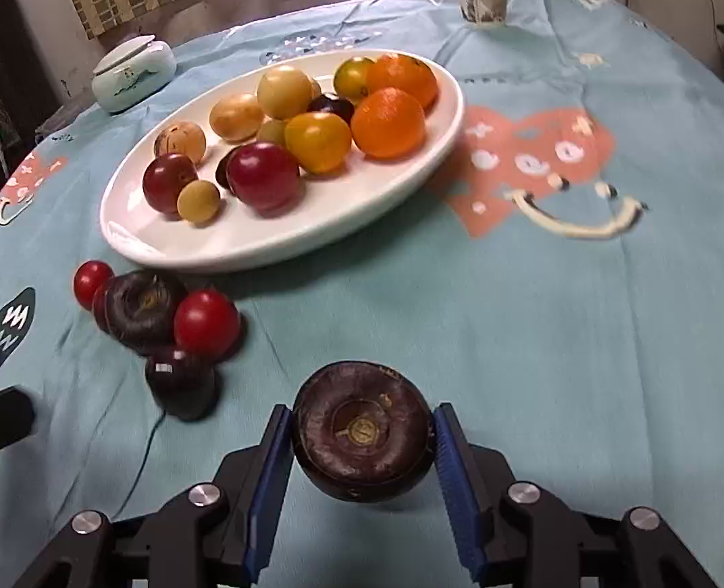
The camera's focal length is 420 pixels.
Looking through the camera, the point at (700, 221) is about 17 centimetres away.
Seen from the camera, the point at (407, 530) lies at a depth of 12 centimetres.
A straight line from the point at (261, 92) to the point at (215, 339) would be 18 centimetres long.
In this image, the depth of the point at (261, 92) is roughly 25 centimetres.
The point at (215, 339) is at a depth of 17 centimetres.
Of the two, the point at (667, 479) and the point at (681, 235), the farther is the point at (681, 235).
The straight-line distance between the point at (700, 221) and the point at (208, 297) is 25 centimetres.
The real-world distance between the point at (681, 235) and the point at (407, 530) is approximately 19 centimetres.
